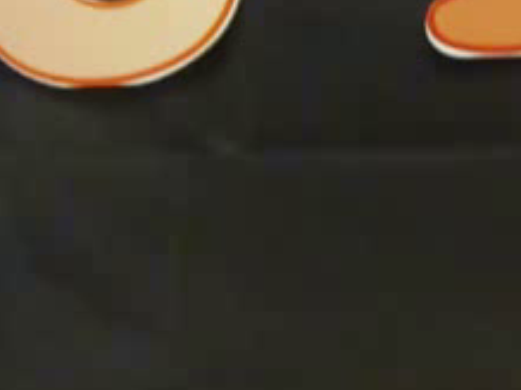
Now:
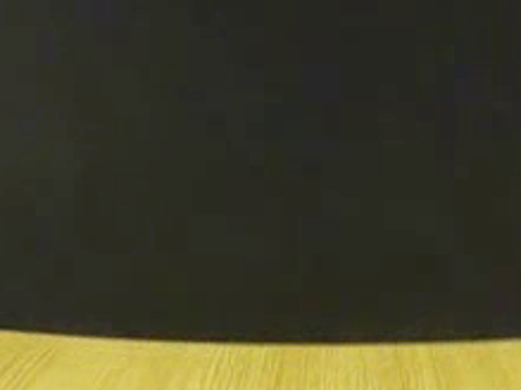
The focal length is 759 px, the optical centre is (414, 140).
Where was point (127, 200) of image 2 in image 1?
[294, 365]
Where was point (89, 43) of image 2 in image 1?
[262, 257]
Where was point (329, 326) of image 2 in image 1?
out of view
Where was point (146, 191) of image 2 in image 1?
[309, 359]
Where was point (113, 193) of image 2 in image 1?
[284, 360]
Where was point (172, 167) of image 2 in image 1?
[328, 342]
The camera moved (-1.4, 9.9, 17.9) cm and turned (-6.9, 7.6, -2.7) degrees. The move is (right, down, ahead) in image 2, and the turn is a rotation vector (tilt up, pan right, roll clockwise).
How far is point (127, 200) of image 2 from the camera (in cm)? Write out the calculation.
Same point in image 1: (294, 365)
Lens distortion: too large to triangulate
Depth by eye ≈ 47.4 cm
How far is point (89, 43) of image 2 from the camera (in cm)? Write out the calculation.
Same point in image 1: (262, 257)
Lens distortion: too large to triangulate
Depth by eye ≈ 44.2 cm
